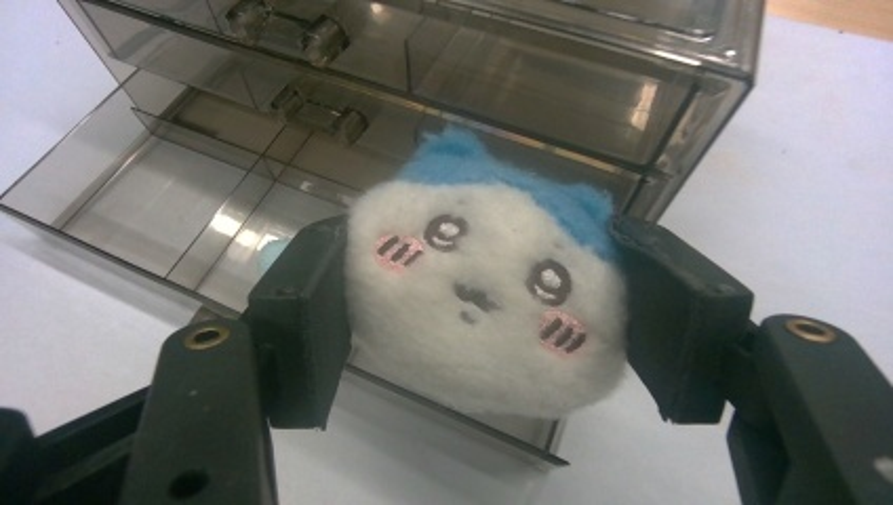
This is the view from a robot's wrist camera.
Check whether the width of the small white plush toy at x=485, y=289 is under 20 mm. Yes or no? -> No.
